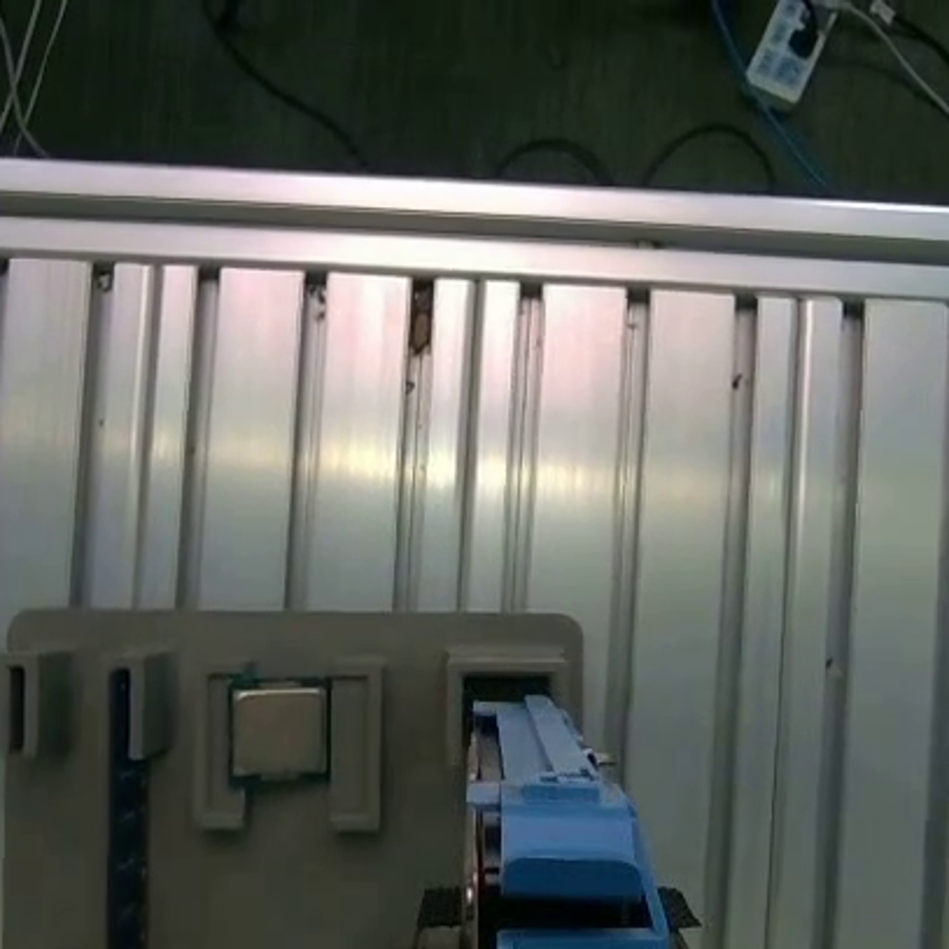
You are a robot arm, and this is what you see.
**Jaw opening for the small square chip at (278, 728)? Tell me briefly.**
That'd be about 0.033m.

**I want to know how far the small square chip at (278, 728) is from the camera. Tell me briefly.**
Estimated at 0.321m.

